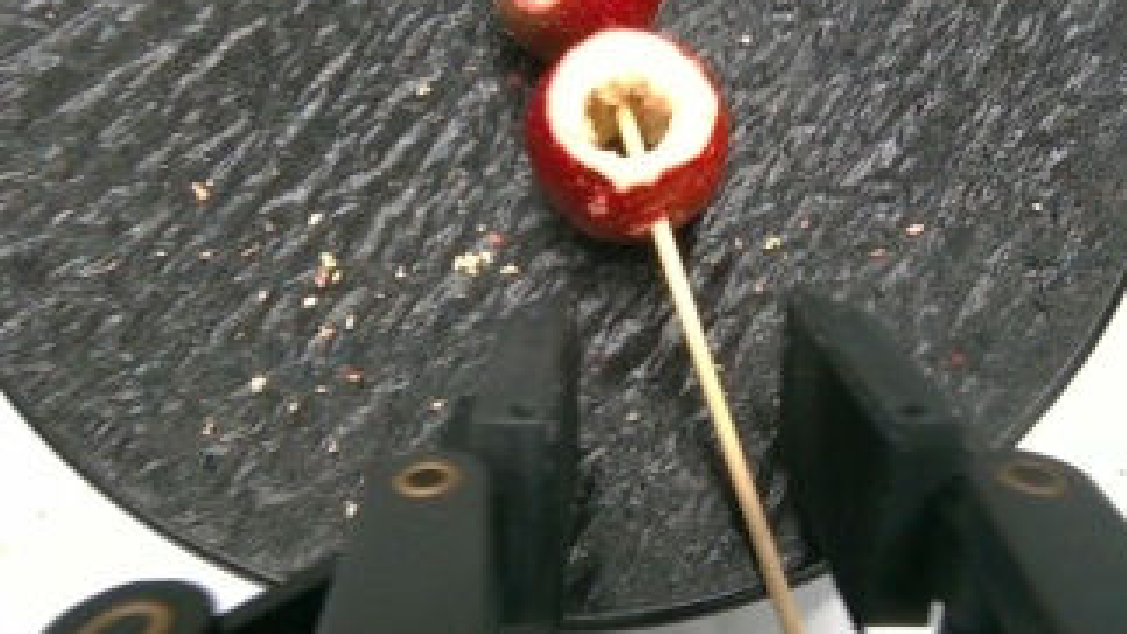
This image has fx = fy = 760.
Work out how far the thin wooden skewer at 764,544 is from the red hollowed fruit at 621,187. Tell me briefly.
Best guess: 5.4 centimeters.
need width of the red hollowed fruit at 621,187
Tell me briefly.
Probably around 3.1 centimeters.
Which is the far one, the round black slate plate at 218,82 or the thin wooden skewer at 764,544? Tell me briefly.
The round black slate plate is further.
